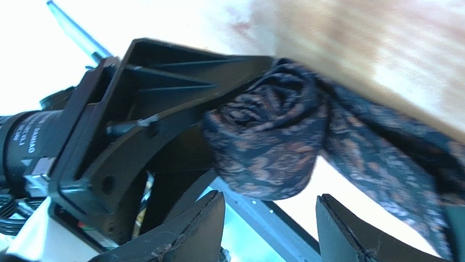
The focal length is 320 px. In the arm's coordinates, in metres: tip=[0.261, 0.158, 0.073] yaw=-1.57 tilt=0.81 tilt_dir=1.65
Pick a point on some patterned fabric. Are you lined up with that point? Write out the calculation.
Patterned fabric: pixel (296, 118)
Going straight down, the gripper lands at: (345, 133)
Gap right in the picture ≈ -0.018 m
Gap up in the picture ≈ 0.011 m
Picture right, in the arm's axes = (cos(yaw), sin(yaw)) = (cos(-1.57), sin(-1.57)) = (0.001, -1.000)
Picture up, in the arm's axes = (-sin(yaw), cos(yaw)) = (1.000, 0.001)
Move = gap right · picture right + gap up · picture up = -0.018 · (0.001, -1.000) + 0.011 · (1.000, 0.001) = (0.011, 0.018) m
Goal = tip + move = (0.261, 0.158) + (0.011, 0.018) = (0.272, 0.176) m
Distance to move = √(0.011² + 0.018²) = 0.021 m
Lined up (within 0.02 m)? 0.021 ≥ 0.02, so no
